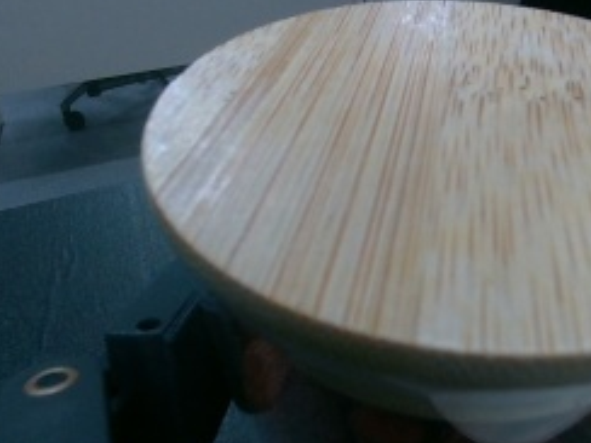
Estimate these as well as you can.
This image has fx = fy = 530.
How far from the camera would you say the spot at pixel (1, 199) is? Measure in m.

Approximately 1.75 m

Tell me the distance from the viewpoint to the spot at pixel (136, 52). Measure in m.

Approximately 1.62 m

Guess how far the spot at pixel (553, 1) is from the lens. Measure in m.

Approximately 1.15 m

